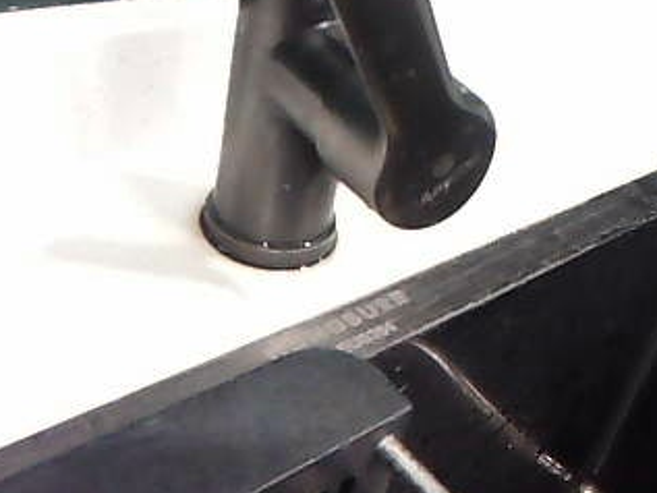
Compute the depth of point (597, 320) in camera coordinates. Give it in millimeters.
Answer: around 407 millimeters
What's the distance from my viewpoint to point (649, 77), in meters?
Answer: around 0.516 meters
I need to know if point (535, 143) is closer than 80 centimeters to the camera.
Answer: yes
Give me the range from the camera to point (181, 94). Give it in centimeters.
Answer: around 35.9 centimeters
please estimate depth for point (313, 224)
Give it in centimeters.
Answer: around 32.3 centimeters
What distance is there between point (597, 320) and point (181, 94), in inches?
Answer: around 7.9 inches
